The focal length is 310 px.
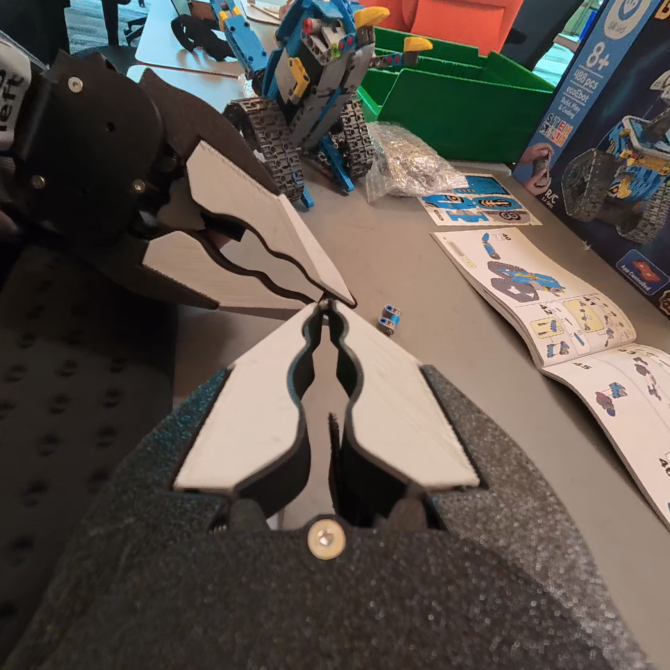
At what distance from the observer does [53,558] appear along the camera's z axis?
124mm

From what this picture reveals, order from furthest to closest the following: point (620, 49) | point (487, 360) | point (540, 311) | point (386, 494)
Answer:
point (620, 49) → point (540, 311) → point (487, 360) → point (386, 494)

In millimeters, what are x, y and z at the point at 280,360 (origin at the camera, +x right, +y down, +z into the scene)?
(-17, 8, 97)

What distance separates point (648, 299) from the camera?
14.40 inches

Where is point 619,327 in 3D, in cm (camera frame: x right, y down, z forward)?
(27.0, -0.6, 30.3)

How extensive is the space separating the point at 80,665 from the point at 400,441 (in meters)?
0.06

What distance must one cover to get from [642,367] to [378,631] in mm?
344

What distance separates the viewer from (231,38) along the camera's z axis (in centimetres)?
32.5

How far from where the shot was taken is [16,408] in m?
0.15

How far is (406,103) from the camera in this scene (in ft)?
1.36

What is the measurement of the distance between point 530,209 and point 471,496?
1.672 feet

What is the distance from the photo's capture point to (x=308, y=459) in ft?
0.26

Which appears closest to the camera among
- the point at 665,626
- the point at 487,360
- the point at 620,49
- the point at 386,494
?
the point at 386,494

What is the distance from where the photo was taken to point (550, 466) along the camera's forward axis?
216mm

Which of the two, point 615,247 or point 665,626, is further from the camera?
point 615,247

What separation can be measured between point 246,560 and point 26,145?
0.607 ft

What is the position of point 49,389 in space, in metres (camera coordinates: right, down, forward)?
(-0.149, 0.029, 0.162)

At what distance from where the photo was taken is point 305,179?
1.260 feet

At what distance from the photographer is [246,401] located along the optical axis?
0.08 m

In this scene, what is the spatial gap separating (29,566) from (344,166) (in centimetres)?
41.3

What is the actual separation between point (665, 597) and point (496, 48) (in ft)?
2.66

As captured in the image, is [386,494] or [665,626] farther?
[665,626]
